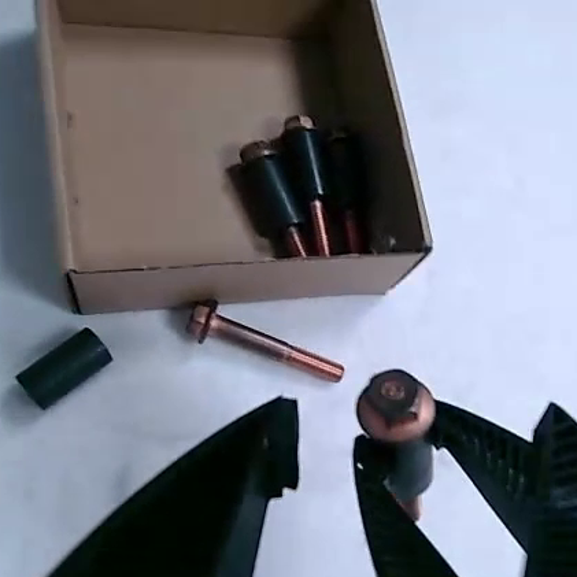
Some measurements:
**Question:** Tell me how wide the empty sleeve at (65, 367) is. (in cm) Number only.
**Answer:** 1.9

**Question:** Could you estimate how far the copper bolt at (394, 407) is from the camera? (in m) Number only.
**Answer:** 0.166

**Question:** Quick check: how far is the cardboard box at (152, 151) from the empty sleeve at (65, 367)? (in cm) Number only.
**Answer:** 12.2

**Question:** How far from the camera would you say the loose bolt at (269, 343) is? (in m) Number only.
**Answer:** 0.293

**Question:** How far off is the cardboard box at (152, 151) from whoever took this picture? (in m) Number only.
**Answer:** 0.314

